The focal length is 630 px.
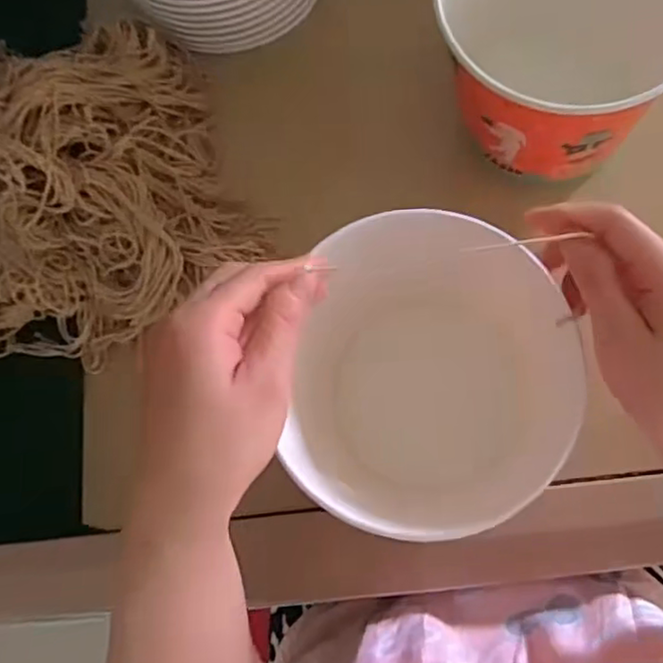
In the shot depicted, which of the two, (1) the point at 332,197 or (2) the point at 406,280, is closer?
(2) the point at 406,280

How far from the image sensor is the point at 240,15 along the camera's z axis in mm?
489

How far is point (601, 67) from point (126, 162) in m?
0.332

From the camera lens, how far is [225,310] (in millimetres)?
271

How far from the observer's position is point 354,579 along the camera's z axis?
0.475 meters

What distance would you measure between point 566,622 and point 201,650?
0.241m

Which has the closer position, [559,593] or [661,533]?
[661,533]

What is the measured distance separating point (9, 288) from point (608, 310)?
391 mm

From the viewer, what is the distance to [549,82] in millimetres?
426

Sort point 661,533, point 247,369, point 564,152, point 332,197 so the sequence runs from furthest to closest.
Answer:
point 332,197
point 564,152
point 661,533
point 247,369

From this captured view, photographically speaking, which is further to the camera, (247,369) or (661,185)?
(661,185)

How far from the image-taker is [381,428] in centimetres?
44.1

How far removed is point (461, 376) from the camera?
16.36 inches

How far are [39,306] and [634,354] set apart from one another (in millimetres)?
395

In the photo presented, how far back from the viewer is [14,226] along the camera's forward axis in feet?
1.468

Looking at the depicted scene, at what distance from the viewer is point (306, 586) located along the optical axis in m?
0.470

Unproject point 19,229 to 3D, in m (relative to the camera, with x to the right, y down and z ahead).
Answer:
(-0.198, -0.067, 0.450)

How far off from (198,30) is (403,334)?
11.04 inches

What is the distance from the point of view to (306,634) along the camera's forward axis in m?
0.555

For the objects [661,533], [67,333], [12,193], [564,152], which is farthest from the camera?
[67,333]

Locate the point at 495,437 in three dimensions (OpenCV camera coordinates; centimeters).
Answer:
(11.0, 6.9, 40.6)

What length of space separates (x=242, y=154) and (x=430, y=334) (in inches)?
11.62

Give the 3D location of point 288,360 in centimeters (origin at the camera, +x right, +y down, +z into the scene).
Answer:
(-1.6, 1.2, 27.2)
